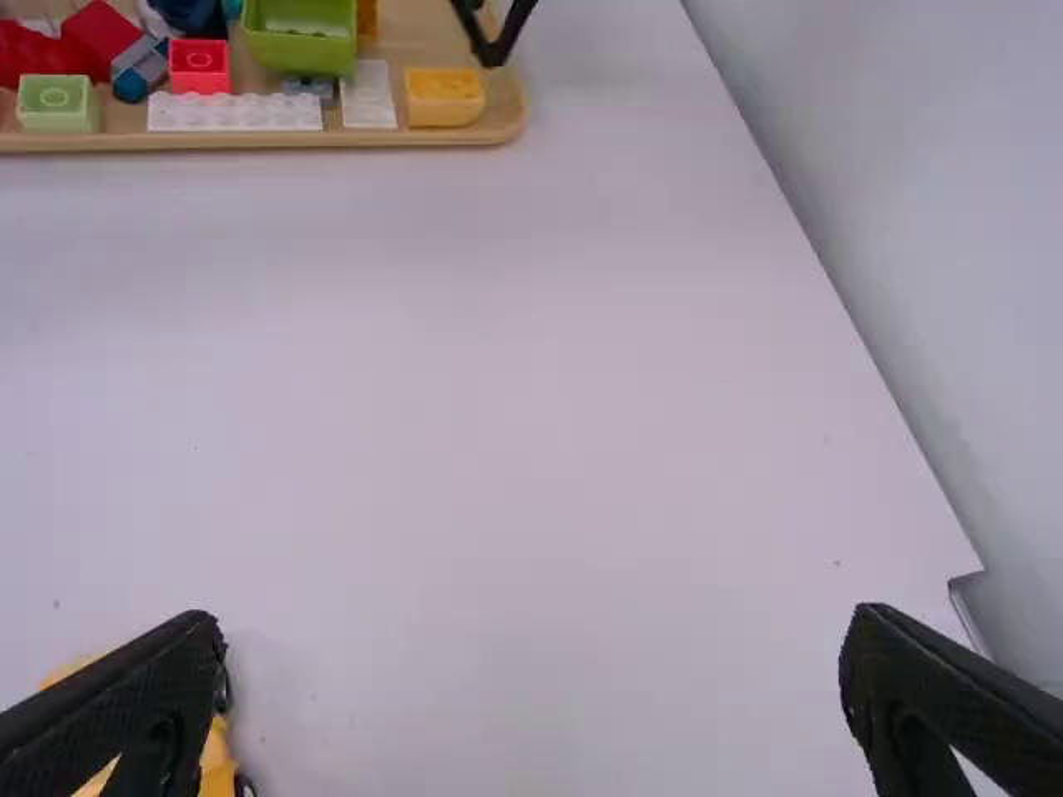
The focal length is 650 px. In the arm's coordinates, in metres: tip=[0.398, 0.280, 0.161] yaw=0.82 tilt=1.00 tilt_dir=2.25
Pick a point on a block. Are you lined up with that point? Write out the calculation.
Block: at (444, 98)
Spot straight below the gripper: (440, 737)
Error right in the image ≈ -0.026 m
Error up in the image ≈ 0.359 m
Image right, in the arm's axes = (cos(yaw), sin(yaw)) = (cos(0.82), sin(0.82)) = (0.682, 0.731)
Image up, in the arm's axes = (-sin(yaw), cos(yaw)) = (-0.731, 0.682)
Move = error right * image right + error up * image up = -0.026 * (0.682, 0.731) + 0.359 * (-0.731, 0.682) = (-0.280, 0.226) m
New position = tip + move = (0.398, 0.280) + (-0.280, 0.226) = (0.118, 0.506) m
Length of the move = sqrt((-0.280)^2 + 0.226^2) = 0.360 m
Lined up (within 0.02 m)? 0.360 >= 0.02, so no
